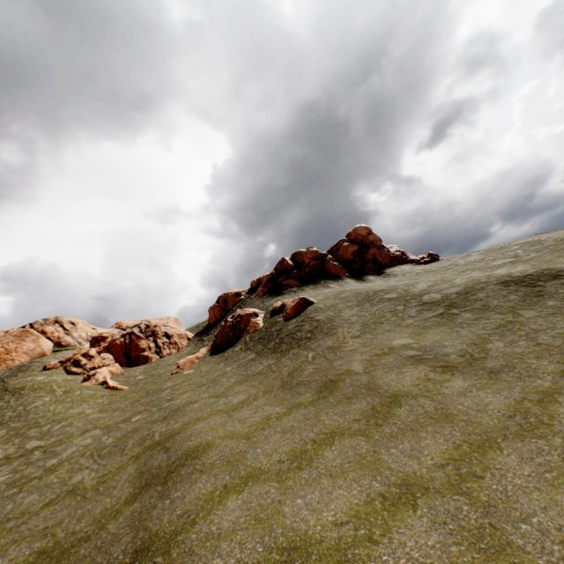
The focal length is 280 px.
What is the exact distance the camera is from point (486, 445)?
7402 mm

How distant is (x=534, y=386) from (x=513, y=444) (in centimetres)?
342

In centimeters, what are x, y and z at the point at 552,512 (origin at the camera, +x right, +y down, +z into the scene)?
(509, 433, 530)

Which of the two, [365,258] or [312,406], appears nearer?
[312,406]

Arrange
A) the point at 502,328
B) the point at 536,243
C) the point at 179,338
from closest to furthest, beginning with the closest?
1. the point at 502,328
2. the point at 536,243
3. the point at 179,338

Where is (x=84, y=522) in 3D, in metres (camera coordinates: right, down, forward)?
(-6.49, 7.88, 9.26)

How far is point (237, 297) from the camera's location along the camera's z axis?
41.8m

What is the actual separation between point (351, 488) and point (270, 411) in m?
6.01

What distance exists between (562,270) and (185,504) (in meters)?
21.4

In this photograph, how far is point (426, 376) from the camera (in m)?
11.6

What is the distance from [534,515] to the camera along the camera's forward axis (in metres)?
5.32

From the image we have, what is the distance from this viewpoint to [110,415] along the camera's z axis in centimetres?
1883

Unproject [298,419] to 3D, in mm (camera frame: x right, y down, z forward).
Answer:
(638, 5395, 11031)

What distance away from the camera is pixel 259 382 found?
650 inches

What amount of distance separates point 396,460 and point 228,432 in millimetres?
6673

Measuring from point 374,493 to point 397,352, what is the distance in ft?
27.9

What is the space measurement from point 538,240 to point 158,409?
3733 centimetres

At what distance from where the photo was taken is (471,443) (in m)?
7.58

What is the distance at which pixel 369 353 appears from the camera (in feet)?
49.1

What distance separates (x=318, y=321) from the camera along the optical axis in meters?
21.2

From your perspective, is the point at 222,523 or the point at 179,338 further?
the point at 179,338

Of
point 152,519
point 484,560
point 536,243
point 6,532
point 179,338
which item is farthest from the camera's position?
point 179,338

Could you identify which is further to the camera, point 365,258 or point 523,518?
point 365,258
